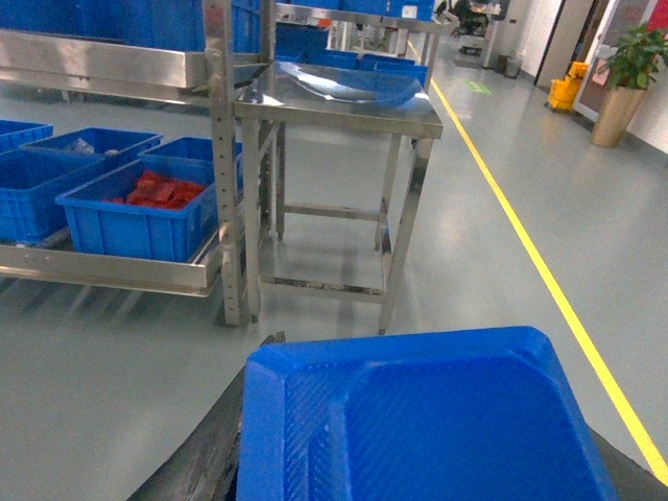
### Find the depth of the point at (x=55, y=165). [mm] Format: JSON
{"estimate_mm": 1483}

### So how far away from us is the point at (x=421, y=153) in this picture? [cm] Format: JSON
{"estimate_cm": 112.2}

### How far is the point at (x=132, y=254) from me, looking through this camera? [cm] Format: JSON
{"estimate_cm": 117.2}

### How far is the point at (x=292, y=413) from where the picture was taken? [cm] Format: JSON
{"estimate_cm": 6.7}

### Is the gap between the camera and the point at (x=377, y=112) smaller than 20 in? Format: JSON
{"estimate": false}

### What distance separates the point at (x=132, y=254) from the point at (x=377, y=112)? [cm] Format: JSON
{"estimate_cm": 77.8}

